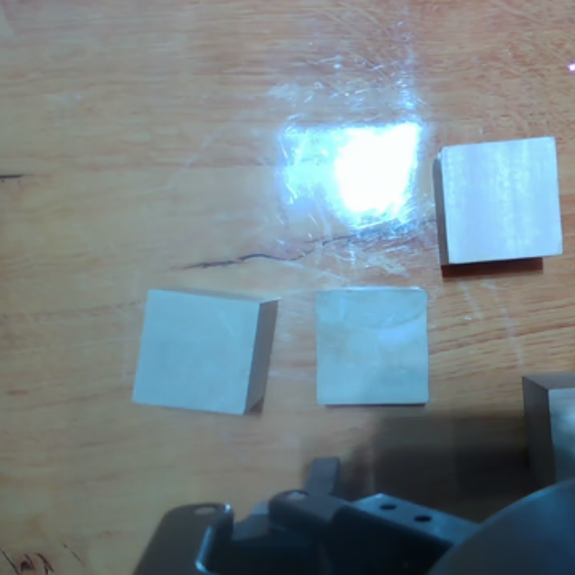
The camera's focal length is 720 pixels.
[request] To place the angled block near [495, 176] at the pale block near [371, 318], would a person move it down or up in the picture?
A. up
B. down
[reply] B
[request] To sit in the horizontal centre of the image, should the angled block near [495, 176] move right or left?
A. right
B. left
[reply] B
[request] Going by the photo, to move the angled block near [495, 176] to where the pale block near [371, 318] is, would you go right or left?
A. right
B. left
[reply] B
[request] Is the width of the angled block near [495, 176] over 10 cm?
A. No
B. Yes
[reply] A
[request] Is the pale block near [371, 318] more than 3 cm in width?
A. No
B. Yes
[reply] B
